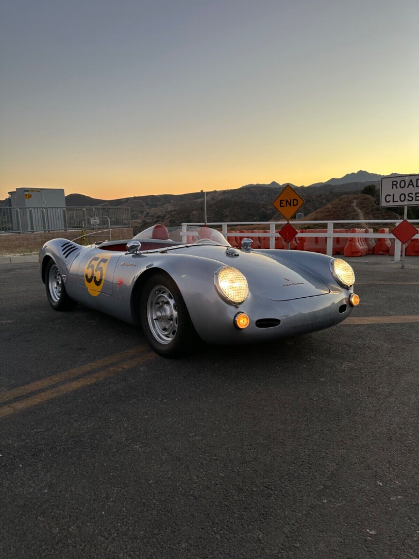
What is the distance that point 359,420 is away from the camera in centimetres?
247

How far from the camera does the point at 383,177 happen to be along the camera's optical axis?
11.0 metres

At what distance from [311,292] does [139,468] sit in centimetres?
202

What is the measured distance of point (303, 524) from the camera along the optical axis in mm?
1648

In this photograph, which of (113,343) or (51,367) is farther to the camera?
(113,343)

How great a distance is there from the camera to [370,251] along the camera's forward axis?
1408cm

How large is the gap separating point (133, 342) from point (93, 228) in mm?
16505

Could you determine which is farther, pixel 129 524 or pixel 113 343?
pixel 113 343

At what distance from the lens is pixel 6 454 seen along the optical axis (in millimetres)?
2174

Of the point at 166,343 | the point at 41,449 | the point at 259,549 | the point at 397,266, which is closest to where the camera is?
the point at 259,549

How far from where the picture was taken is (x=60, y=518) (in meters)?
1.70

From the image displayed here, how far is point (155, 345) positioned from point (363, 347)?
1830mm

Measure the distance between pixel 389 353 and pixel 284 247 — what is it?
11.1 meters

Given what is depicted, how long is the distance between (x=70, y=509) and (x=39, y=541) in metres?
0.18

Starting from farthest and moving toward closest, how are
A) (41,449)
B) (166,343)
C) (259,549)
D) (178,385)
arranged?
1. (166,343)
2. (178,385)
3. (41,449)
4. (259,549)

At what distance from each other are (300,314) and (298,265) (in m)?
0.93

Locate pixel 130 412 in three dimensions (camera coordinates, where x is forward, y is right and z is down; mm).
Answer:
(2607, -479, 806)

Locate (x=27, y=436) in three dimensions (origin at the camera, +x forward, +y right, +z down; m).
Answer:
(2.34, -1.00, 0.86)

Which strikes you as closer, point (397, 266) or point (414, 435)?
point (414, 435)

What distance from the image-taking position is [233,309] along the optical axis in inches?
120

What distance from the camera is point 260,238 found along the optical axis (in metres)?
15.4

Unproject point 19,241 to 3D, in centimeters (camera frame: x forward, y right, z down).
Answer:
(1636, -726, -143)

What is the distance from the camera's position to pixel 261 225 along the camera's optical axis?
60.9 m
